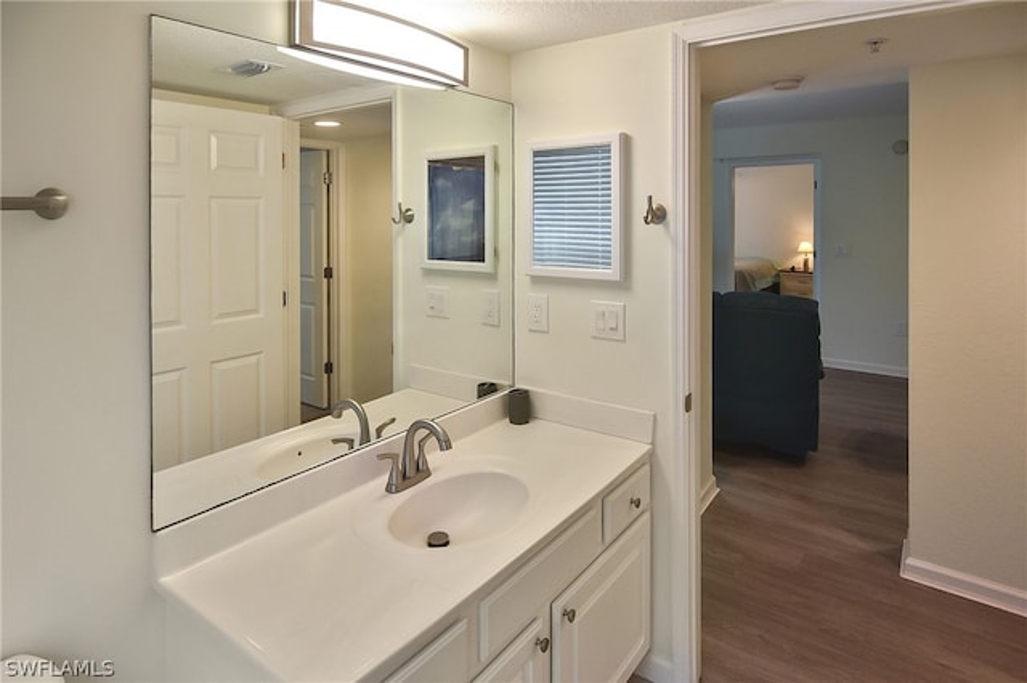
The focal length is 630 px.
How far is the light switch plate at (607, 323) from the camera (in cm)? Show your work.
Endpoints: (607, 301), (607, 340)
Physical span ≈ 12.5 cm
Apparent span = 340 - 301 = 39 px
Distance from the camera = focal length · physical span / apparent span = 630 · 12.5 / 39 = 201.9 cm
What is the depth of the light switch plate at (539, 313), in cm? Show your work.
Endpoints: (538, 294), (538, 332)
Physical span ≈ 13.4 cm
Apparent span = 332 - 294 = 38 px
Distance from the camera = focal length · physical span / apparent span = 630 · 13.4 / 38 = 222.2 cm
